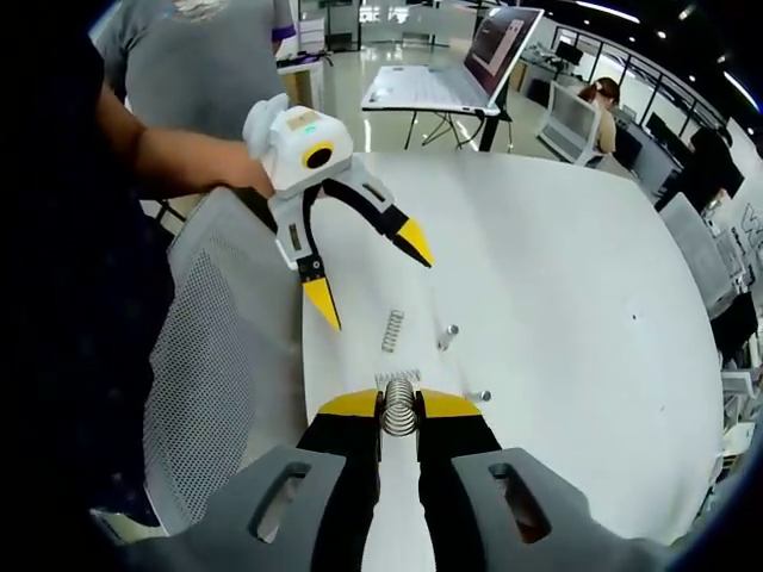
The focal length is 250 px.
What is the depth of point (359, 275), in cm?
35.2
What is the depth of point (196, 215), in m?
0.198
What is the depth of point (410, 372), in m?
0.286
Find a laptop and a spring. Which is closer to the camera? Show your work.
Laptop: at (467, 88), depth ≈ 43.0 cm
Spring: at (396, 316), depth ≈ 32.3 cm
Compare the depths: 32.3 < 43.0
Closer: spring
